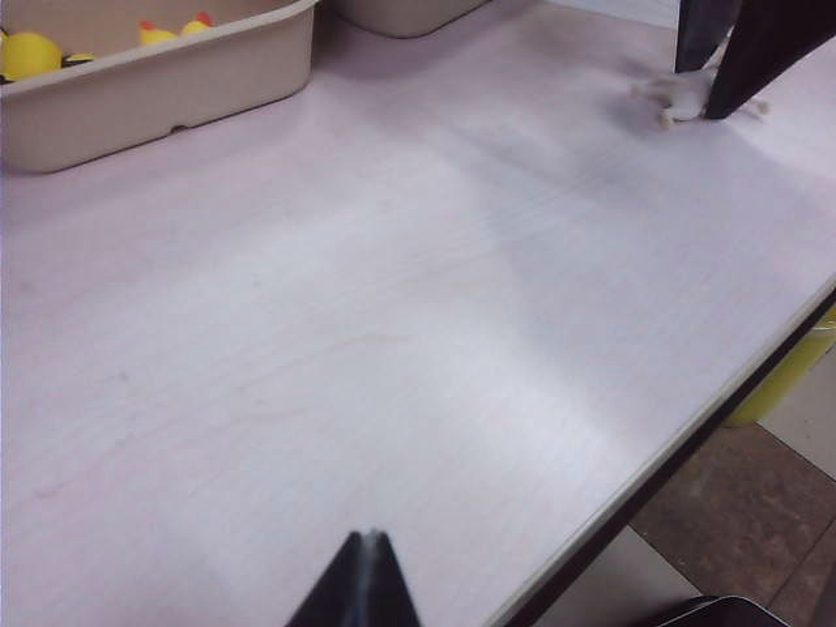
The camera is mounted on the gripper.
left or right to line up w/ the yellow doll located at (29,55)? Left
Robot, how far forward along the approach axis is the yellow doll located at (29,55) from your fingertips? ~22 cm
